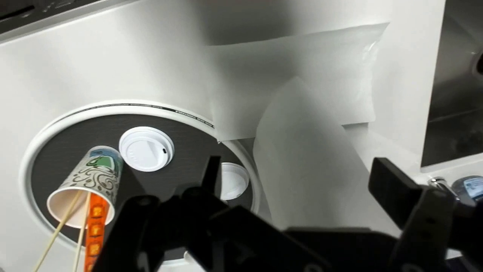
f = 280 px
Q: answer left or right: which way must the cup move to be horizontally centred in the image?
A: right
Q: Is the white lid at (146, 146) more than 5 inches in width? True or false?
A: False.
Q: Hey, how would you shift the orange packet at (98, 205) so it ends up where the white lid at (146, 146) is? Use the camera's left/right, up/down and forward/back. I need it in inches. Count right and down and forward as positive.
A: (2.3, -3.4, 1.8)
